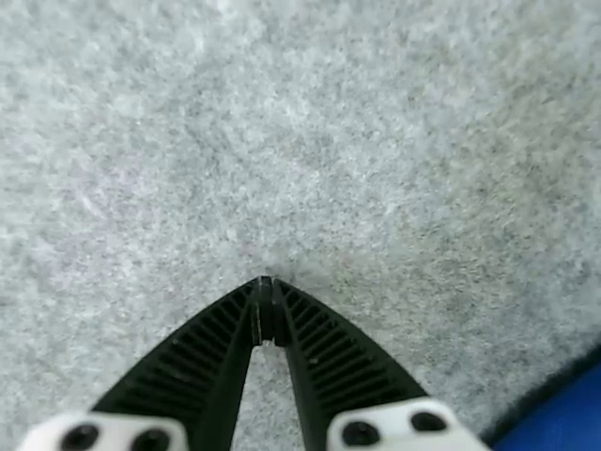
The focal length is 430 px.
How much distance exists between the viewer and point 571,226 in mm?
122

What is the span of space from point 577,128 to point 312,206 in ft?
0.24

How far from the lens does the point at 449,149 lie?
0.12 metres

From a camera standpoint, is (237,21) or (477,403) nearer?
(237,21)

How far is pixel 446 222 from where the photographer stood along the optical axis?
121 millimetres

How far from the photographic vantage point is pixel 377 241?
0.12 metres

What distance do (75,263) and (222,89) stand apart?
0.07 m

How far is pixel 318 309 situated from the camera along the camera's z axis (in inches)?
4.29

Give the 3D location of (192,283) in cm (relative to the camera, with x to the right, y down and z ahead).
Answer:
(-2.8, 1.8, 12.5)

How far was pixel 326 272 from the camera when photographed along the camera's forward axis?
12.5 centimetres

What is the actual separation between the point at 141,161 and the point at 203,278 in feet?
0.12

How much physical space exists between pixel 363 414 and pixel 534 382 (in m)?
0.09

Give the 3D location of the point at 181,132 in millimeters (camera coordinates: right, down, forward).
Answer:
(-28, -23, 112)

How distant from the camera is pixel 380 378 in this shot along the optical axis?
8.6cm

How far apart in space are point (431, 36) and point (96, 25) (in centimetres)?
8.2

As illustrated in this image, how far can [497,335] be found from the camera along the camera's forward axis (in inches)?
5.21

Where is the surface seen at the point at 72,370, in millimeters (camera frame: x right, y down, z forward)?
(-67, 46, 133)

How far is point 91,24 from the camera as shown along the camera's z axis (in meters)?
0.10

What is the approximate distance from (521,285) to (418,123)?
58mm
